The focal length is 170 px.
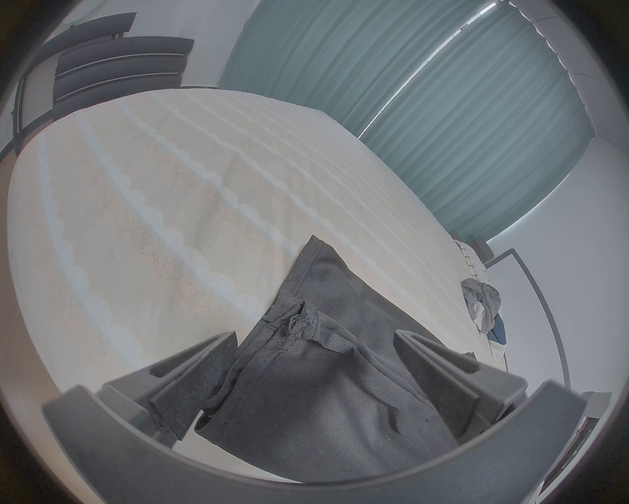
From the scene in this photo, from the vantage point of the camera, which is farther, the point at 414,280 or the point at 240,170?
the point at 414,280

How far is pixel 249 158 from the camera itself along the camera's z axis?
0.22 m

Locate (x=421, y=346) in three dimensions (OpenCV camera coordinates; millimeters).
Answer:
(53, 46, 68)

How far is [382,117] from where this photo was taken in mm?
1094

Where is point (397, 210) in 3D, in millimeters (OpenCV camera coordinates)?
(266, -132, 497)

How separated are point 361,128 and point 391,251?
4.538ft

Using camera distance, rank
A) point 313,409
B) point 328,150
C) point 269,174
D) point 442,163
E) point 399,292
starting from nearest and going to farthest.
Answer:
point 313,409
point 269,174
point 399,292
point 328,150
point 442,163

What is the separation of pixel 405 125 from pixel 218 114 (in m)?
1.45

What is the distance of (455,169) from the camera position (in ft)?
3.71

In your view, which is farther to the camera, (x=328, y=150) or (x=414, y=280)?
(x=328, y=150)

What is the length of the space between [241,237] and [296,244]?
0.06 metres

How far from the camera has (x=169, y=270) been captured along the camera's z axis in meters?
0.10

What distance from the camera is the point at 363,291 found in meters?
0.19

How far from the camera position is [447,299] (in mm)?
386

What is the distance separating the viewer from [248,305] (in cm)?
12.5

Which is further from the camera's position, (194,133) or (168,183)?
(194,133)

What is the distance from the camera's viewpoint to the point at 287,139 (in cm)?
34.0

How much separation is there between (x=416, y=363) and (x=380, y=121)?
1.62 metres

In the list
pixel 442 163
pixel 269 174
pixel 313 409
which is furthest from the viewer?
pixel 442 163

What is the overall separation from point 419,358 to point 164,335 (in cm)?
14.5

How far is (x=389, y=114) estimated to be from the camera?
105.8 centimetres

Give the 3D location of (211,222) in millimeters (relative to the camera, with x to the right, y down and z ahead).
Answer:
(-93, -27, 141)

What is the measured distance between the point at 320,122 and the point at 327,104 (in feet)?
2.66
